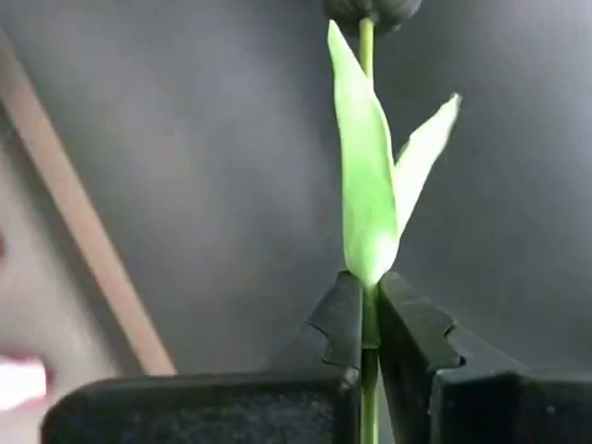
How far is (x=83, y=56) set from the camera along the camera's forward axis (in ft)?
0.79

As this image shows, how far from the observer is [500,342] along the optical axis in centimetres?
22.7

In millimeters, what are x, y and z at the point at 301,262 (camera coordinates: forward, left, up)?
(232, -4, -23)

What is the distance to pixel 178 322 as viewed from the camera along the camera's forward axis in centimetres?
23.0

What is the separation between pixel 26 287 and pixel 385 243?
0.709ft

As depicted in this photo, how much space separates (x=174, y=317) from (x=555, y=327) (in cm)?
22.5

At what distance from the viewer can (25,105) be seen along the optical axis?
0.24 metres

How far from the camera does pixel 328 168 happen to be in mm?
235

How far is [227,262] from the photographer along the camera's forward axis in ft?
0.76

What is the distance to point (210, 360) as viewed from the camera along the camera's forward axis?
0.751ft

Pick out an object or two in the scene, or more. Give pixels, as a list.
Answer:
- dark bloom (373, 10)

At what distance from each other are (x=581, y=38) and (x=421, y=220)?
0.525ft

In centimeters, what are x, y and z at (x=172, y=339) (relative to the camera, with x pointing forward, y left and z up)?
(22.9, 6.8, -6.5)

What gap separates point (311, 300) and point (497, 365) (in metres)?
0.18

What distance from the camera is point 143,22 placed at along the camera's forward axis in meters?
0.24
